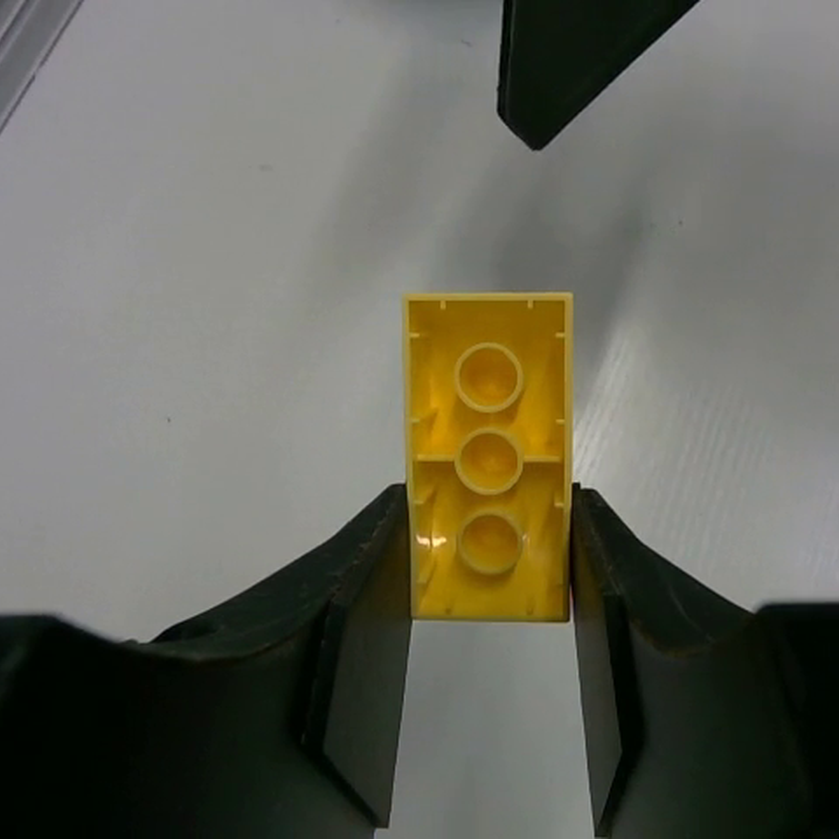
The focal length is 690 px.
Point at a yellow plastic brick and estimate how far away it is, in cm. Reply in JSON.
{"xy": [488, 357], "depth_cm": 12.8}
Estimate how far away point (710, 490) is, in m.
0.34
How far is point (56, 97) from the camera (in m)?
0.38
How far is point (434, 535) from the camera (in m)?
0.13
